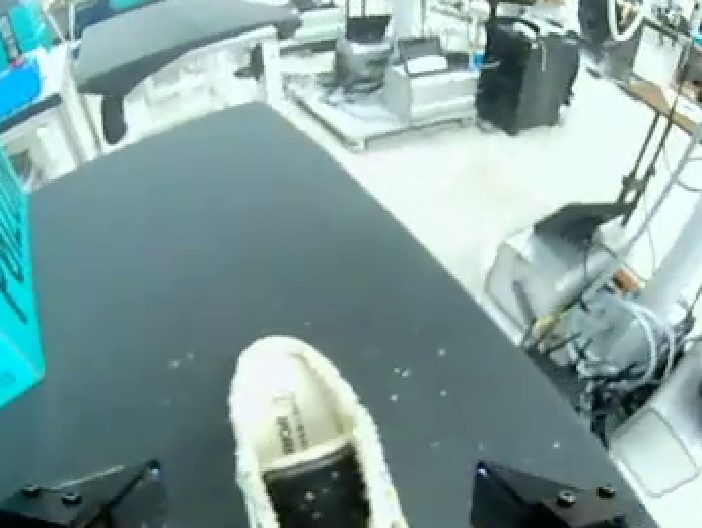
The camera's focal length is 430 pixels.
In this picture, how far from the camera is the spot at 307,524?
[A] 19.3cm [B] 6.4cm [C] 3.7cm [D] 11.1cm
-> [A] 19.3cm
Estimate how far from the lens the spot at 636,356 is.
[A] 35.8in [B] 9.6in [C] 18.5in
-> [A] 35.8in
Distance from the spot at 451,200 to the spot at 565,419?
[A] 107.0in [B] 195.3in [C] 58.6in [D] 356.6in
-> [C] 58.6in
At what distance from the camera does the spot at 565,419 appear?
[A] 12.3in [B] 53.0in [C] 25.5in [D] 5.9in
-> [A] 12.3in
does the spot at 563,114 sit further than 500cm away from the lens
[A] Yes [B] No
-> [B] No
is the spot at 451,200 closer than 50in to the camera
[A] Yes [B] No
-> [B] No
